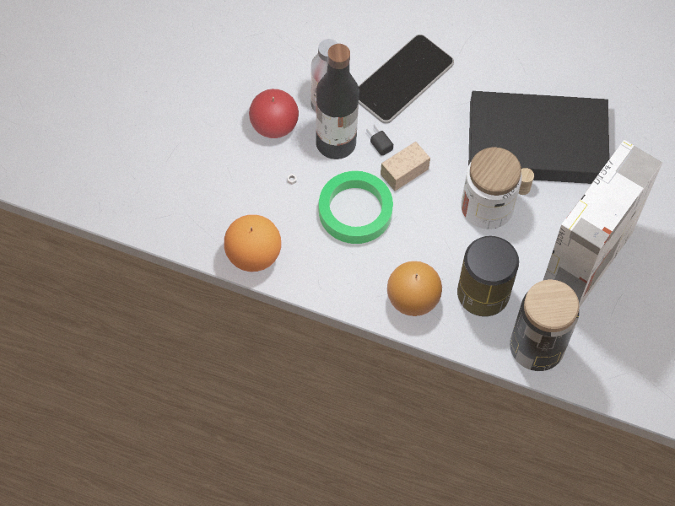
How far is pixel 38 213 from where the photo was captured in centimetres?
212.4

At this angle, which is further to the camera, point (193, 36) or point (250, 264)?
point (193, 36)

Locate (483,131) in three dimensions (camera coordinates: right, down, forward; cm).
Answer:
(21.3, -17.7, 215.8)

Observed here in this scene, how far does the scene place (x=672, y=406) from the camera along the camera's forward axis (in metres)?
2.008

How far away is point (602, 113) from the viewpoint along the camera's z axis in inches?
85.69

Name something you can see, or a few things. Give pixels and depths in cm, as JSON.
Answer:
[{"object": "box", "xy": [543, 132], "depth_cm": 216.0}]

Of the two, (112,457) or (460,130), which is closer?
(460,130)

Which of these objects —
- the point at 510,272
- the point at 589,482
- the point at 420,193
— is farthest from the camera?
the point at 589,482

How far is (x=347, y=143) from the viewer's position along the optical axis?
84.27 inches

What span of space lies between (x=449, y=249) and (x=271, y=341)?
83.7cm

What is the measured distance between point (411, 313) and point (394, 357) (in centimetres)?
84.8

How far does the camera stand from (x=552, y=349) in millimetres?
1955

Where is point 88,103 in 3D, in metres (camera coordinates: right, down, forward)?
(-0.372, -0.223, 2.207)

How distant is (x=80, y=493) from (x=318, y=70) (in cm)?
104.0

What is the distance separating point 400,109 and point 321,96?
0.636 feet

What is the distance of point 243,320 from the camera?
113.93 inches

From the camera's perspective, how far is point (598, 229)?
6.218ft

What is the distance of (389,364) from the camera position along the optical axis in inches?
112.49
